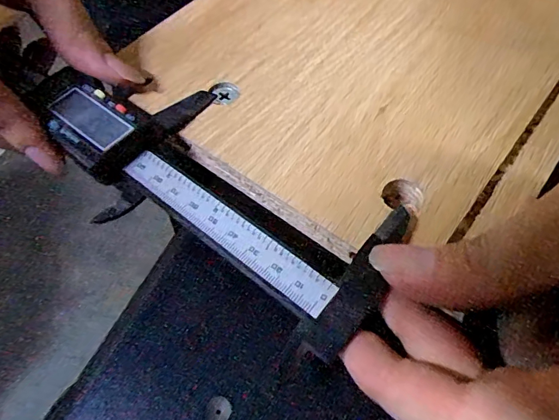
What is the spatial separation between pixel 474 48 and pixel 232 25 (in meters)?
0.12

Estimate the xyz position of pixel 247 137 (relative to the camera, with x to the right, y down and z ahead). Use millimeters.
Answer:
(-13, -30, 181)

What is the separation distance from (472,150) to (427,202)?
0.03 meters

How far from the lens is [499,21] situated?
215 mm

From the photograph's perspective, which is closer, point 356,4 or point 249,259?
point 249,259

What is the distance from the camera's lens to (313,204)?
16.1 cm

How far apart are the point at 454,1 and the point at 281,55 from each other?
9.7cm

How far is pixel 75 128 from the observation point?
0.17m

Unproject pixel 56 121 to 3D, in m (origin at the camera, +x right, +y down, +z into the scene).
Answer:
(-0.090, -0.036, 0.174)

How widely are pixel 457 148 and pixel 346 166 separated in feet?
0.15

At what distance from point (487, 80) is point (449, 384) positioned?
0.14 metres

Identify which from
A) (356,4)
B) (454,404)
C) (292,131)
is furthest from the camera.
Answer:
(356,4)

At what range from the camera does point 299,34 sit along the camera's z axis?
8.49 inches

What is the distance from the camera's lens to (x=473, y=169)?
16.5 cm

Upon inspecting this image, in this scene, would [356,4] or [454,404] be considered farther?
[356,4]

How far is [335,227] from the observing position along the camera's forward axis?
0.16m

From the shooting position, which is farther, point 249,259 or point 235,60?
point 235,60

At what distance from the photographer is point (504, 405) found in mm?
94

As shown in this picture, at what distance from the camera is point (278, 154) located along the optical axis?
6.90 inches

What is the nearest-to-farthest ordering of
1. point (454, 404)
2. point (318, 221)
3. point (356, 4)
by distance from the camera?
point (454, 404)
point (318, 221)
point (356, 4)

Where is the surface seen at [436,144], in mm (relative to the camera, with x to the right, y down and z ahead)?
(64, -27, 174)

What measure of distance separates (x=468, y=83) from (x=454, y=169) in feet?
0.17

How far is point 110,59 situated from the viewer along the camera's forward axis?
0.616 ft
